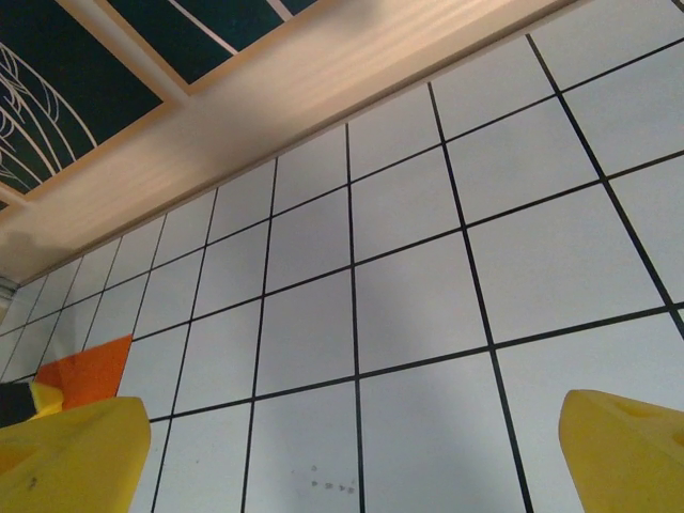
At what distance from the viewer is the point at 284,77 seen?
1.568 feet

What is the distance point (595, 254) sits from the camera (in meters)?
0.269

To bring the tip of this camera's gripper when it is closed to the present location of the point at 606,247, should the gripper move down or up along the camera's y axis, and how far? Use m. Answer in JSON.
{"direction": "up", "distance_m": 0.043}

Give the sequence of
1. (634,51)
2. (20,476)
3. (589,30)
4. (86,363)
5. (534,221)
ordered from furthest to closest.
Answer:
(86,363) > (589,30) > (634,51) > (534,221) > (20,476)

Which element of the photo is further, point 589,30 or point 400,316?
point 589,30

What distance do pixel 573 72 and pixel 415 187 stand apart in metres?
0.161

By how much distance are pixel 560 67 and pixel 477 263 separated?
197 mm

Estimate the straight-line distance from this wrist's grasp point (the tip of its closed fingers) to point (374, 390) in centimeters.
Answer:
21.8

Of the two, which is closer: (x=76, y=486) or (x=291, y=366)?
(x=76, y=486)

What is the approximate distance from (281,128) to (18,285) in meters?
0.632

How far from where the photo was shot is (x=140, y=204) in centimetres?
64.0

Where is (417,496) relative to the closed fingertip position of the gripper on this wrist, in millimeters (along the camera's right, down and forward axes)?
(44, 108, 160)

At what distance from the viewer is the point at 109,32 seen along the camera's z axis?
0.440 metres

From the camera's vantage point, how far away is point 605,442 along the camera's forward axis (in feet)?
0.252

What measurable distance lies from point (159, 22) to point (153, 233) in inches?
10.89

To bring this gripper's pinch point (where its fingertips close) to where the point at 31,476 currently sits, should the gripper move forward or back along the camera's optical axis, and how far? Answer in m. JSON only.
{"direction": "back", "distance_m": 0.030}

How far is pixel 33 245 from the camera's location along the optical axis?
72.1 centimetres

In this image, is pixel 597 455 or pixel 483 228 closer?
pixel 597 455

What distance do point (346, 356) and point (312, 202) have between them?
182 mm

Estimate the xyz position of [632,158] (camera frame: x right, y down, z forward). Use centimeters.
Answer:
(20.0, -7.0, 28.7)

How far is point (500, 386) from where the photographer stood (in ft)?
0.850

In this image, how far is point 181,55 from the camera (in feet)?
1.510

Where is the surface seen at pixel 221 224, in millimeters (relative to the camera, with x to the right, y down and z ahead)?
(-146, -44, 515)

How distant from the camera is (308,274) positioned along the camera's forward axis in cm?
39.5

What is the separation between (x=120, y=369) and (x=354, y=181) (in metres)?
0.338

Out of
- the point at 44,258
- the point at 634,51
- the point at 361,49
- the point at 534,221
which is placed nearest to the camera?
the point at 534,221

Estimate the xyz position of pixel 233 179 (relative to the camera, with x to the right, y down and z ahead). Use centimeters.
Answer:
(-14.2, -10.8, 55.5)
